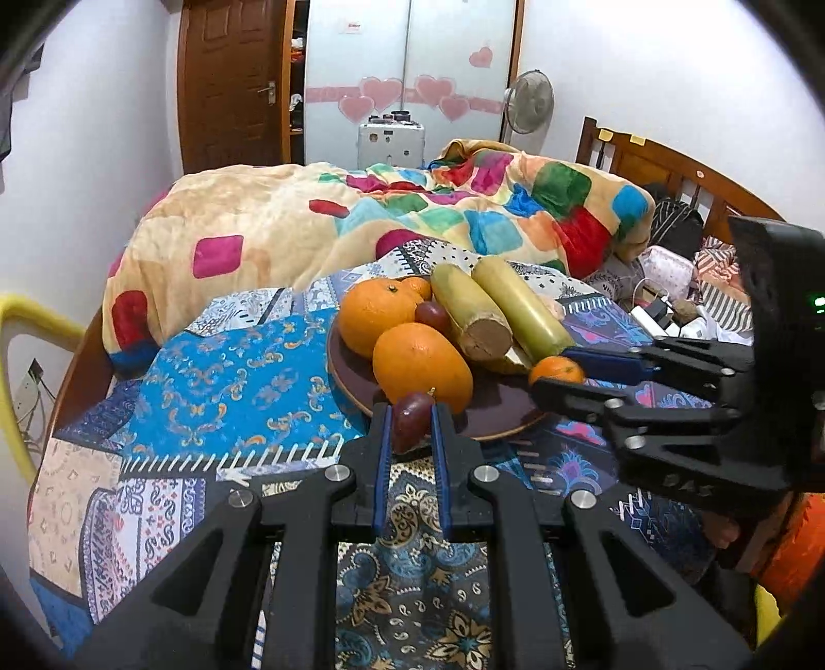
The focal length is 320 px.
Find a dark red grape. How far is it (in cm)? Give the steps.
Pixel: (411, 426)
Endpoints: (411, 449), (414, 393)
Size in pixels = sqrt((414 - 411)**2 + (449 - 393)**2) = 56 px
Actual size ~ 2.2 cm
Depth = focal length * actual size / size in pixels = 320 * 2.2 / 56 = 12.6 cm
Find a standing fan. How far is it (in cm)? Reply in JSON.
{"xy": [529, 102], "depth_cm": 133.1}
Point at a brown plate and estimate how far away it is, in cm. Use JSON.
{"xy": [508, 413], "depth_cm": 19.9}
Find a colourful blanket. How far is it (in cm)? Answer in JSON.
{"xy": [320, 227], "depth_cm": 50.0}
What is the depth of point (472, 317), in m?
0.186
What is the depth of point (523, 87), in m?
1.271
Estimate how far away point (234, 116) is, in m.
1.683
